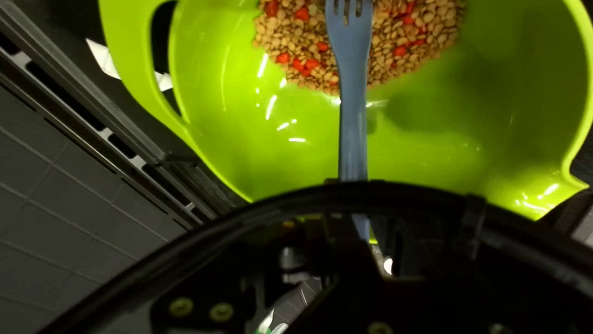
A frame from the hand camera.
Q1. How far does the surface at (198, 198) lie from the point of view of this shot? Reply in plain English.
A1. 51.8 cm or so.

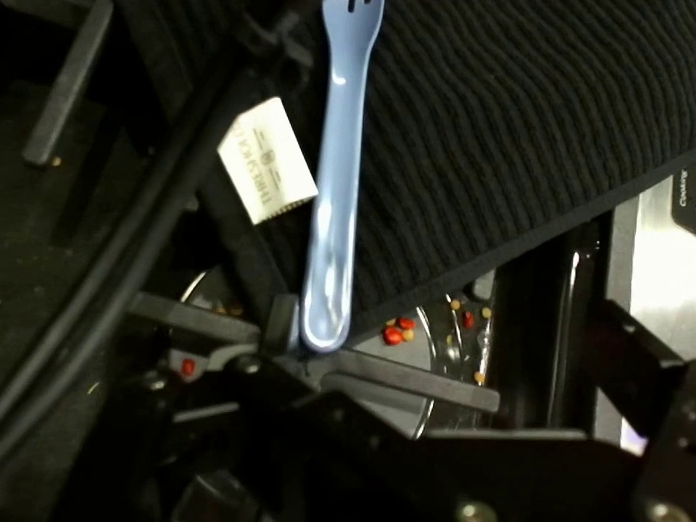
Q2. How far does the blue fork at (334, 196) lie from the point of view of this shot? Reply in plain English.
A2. 19.8 cm or so.

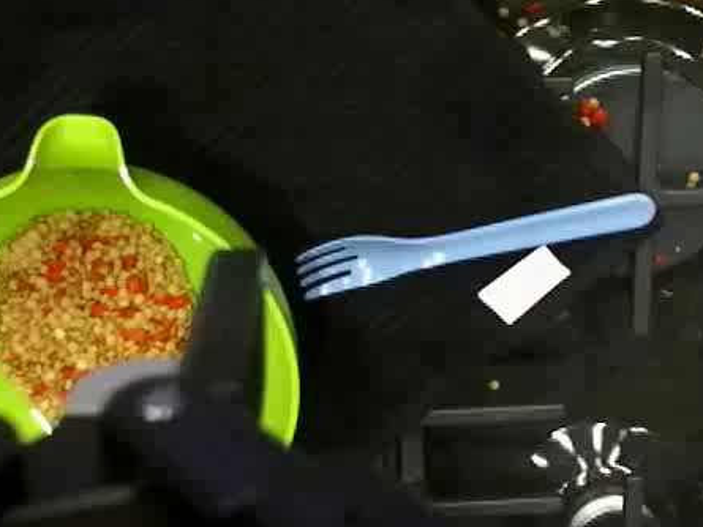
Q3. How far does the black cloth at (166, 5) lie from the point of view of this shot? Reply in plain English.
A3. 51.3 cm or so.

